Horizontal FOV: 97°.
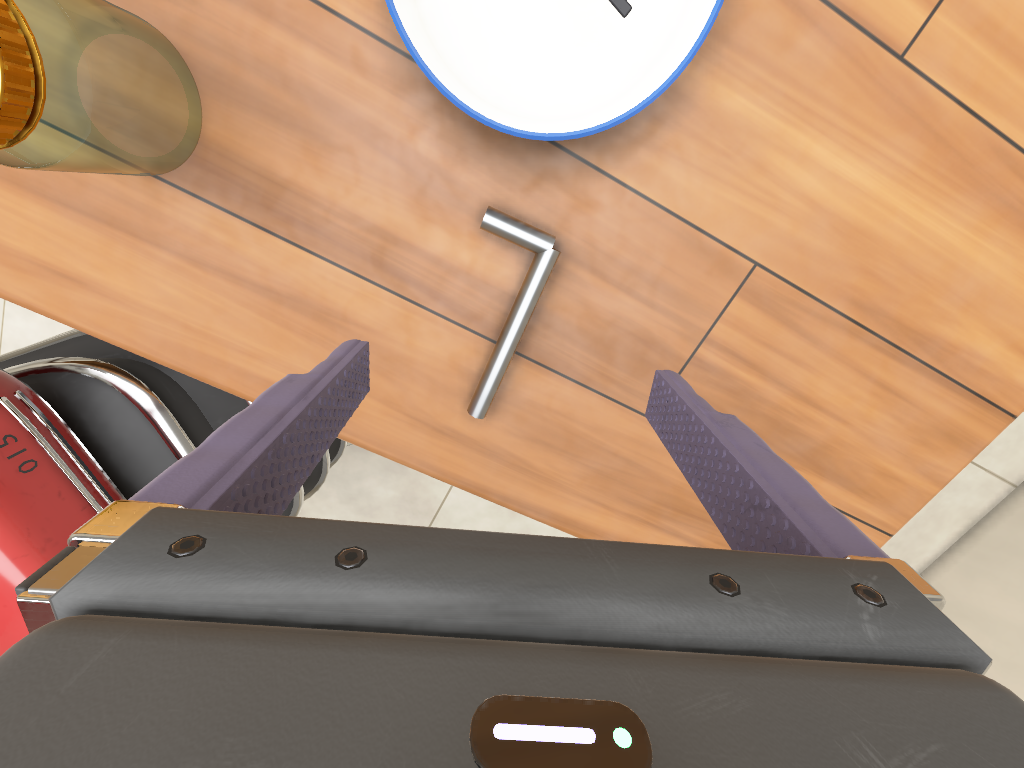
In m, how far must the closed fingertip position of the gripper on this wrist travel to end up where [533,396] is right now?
0.16

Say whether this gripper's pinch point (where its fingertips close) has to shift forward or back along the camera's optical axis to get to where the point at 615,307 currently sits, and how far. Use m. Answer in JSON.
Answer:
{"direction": "forward", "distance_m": 0.132}

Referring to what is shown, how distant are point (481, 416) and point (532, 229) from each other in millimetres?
145

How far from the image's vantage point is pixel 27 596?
0.07 metres

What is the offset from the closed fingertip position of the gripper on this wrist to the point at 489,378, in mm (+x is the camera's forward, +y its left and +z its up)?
(137, 17, 2)

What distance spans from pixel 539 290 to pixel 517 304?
0.73 inches

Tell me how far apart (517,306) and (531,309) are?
1.0 centimetres

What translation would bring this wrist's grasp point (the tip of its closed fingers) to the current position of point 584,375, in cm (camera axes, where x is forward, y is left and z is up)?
(15.3, -5.8, 0.5)

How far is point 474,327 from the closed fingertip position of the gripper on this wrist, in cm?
14.6

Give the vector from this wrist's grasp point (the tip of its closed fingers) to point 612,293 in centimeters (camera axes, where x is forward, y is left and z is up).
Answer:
(12.8, -7.5, 6.5)

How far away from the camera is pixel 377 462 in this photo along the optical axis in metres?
1.30

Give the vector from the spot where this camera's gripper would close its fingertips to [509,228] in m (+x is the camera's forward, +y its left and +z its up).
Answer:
(0.095, 0.002, 0.102)

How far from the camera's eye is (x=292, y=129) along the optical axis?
0.29 metres

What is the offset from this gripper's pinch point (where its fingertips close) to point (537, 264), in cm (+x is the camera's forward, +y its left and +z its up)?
(10.6, -1.8, 8.1)

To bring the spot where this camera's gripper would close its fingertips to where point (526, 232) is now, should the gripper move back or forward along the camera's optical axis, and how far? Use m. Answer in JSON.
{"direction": "forward", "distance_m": 0.097}

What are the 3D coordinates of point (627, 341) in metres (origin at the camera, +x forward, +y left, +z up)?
(0.351, -0.089, 0.033)

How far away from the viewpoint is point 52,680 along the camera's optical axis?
4.8 cm

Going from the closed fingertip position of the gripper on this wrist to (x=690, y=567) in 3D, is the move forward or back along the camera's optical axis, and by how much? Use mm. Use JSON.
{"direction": "back", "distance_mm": 133}

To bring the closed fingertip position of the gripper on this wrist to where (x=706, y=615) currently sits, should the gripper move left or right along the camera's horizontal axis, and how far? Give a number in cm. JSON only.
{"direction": "right", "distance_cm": 2.8}

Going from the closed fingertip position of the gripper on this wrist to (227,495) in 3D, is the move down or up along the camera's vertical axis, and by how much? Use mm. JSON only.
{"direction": "down", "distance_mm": 26}
